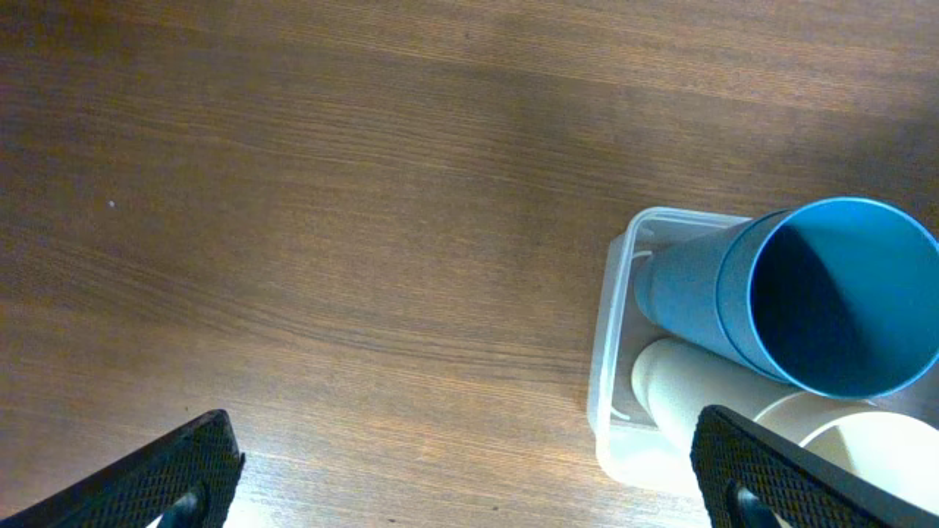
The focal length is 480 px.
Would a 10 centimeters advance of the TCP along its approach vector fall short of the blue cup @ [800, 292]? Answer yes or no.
Yes
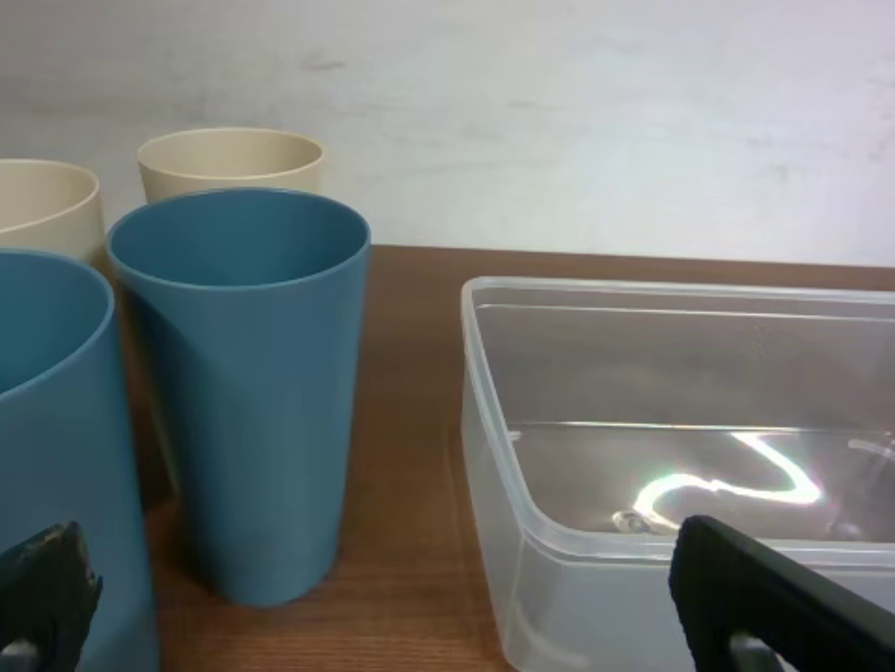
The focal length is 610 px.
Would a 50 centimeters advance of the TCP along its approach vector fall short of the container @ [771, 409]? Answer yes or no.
No
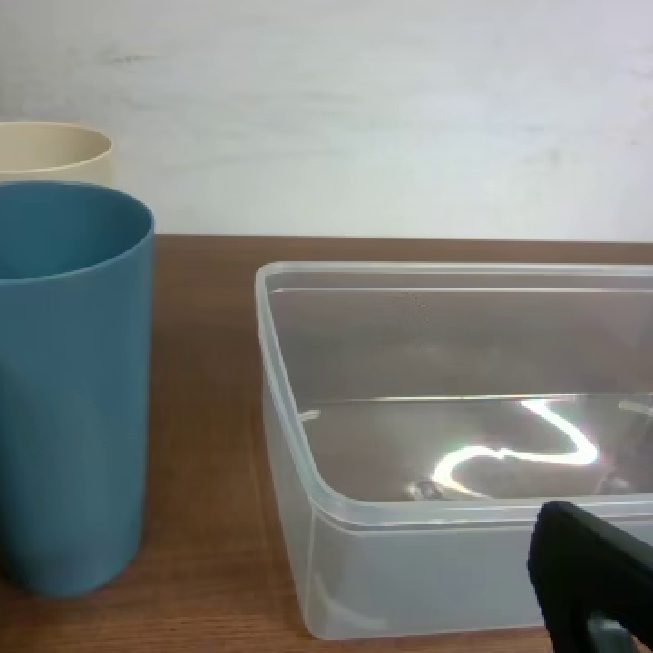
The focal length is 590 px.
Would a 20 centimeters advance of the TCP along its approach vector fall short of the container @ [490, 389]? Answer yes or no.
Yes
